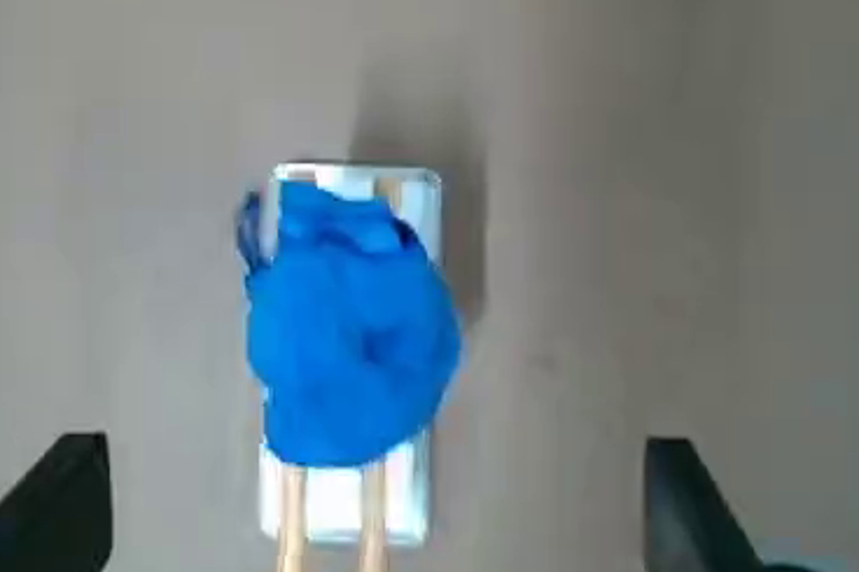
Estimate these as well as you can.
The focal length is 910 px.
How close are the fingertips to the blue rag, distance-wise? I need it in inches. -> 10.9 in
